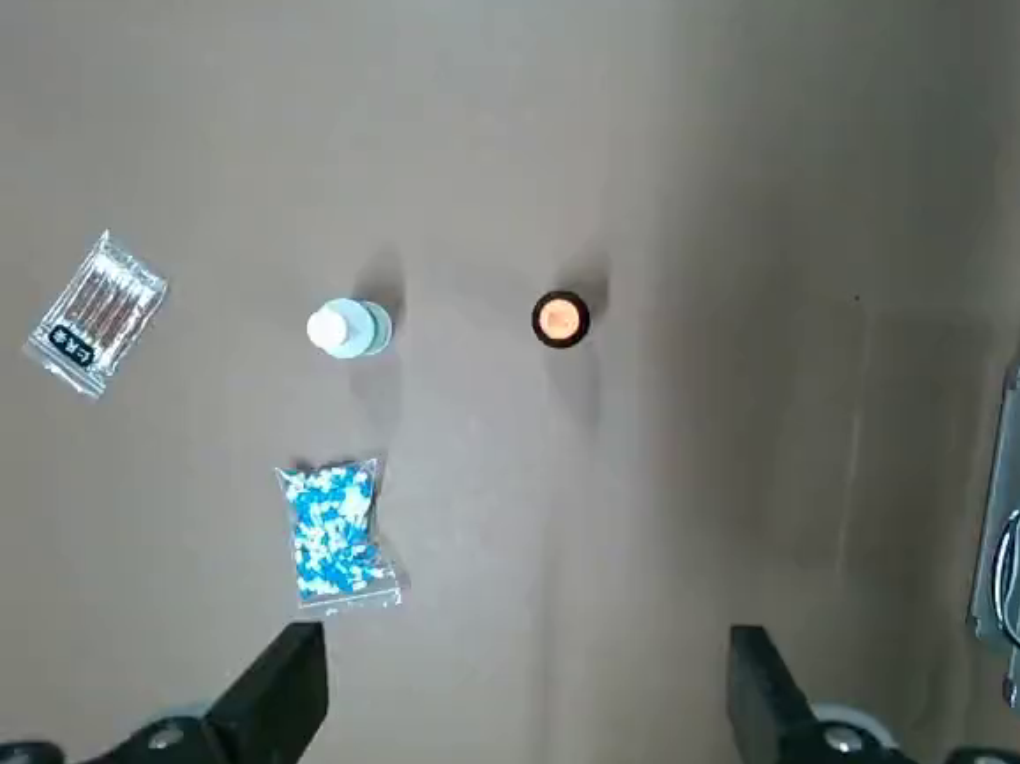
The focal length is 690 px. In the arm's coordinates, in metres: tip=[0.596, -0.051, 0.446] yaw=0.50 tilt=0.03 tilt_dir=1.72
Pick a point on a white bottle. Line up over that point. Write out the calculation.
White bottle: at (348, 327)
Going straight down, the gripper lands at: (561, 421)
Gap right in the picture ≈ -0.157 m
Gap up in the picture ≈ 0.081 m
Picture right, in the arm's axes = (cos(yaw), sin(yaw)) = (cos(0.50), sin(0.50)) = (0.878, 0.479)
Picture up, in the arm's axes = (-sin(yaw), cos(yaw)) = (-0.479, 0.878)
Move = gap right × picture right + gap up × picture up = -0.157 × (0.878, 0.479) + 0.081 × (-0.479, 0.878) = (-0.177, -0.004) m
Target = tip + move = (0.596, -0.051) + (-0.177, -0.004) = (0.419, -0.055) m
Distance to move = √((-0.177)² + (-0.004)²) = 0.177 m
Lined up before moving (within 0.02 m)? 0.177 ≥ 0.02, so no
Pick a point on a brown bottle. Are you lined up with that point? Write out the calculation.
Brown bottle: at (560, 318)
Going straight down, the gripper lands at: (561, 421)
Gap right in the picture ≈ 0.001 m
Gap up in the picture ≈ 0.086 m
Picture right, in the arm's axes = (cos(yaw), sin(yaw)) = (cos(0.50), sin(0.50)) = (0.878, 0.479)
Picture up, in the arm's axes = (-sin(yaw), cos(yaw)) = (-0.479, 0.878)
Move = gap right × picture right + gap up × picture up = 0.001 × (0.878, 0.479) + 0.086 × (-0.479, 0.878) = (-0.040, 0.076) m
Target = tip + move = (0.596, -0.051) + (-0.040, 0.076) = (0.556, 0.025) m
Distance to move = √((-0.040)² + 0.076²) = 0.086 m
Lined up (within 0.02 m)? 0.086 ≥ 0.02, so no
